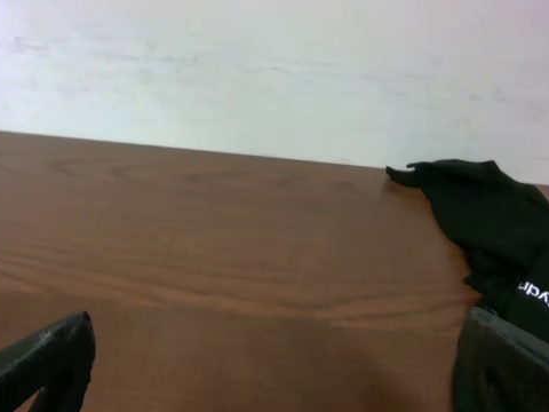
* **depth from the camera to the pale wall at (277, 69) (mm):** 546
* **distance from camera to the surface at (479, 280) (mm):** 373
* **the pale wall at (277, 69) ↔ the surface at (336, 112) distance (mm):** 112
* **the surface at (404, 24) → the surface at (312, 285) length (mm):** 381
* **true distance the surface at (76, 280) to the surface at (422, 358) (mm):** 310
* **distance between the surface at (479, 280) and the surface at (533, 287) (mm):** 71
